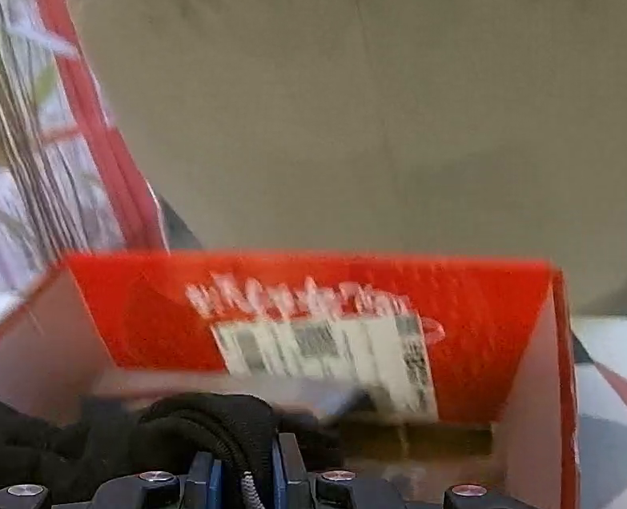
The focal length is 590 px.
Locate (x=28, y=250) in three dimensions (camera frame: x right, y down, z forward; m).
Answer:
(-0.369, -0.010, 0.717)

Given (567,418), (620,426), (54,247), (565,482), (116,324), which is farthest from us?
(54,247)

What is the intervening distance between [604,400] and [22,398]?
14.89 inches

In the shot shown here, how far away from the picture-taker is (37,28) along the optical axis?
0.70m

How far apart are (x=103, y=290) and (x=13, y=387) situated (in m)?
0.09

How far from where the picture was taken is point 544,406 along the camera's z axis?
0.24 meters

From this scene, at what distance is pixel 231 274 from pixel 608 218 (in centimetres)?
26.8

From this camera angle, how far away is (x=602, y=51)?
29.3 cm

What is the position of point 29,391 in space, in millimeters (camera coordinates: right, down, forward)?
(-174, 83, 331)

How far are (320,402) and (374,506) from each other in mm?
209

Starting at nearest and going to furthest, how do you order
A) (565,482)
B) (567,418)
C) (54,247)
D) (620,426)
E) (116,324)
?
(565,482), (567,418), (620,426), (116,324), (54,247)

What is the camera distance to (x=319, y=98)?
13.81 inches

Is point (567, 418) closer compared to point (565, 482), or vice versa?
point (565, 482)

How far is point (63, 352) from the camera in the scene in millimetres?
362

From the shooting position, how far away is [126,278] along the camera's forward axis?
1.201ft

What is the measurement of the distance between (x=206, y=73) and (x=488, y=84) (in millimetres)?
169

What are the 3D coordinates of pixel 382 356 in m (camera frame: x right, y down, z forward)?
(0.040, 0.057, 0.336)

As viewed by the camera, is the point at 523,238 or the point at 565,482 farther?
the point at 523,238

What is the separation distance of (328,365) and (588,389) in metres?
0.19

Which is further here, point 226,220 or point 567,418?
point 226,220

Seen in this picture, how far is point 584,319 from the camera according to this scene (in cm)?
44.2

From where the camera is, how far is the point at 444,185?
38.1cm

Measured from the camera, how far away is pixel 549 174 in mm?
362
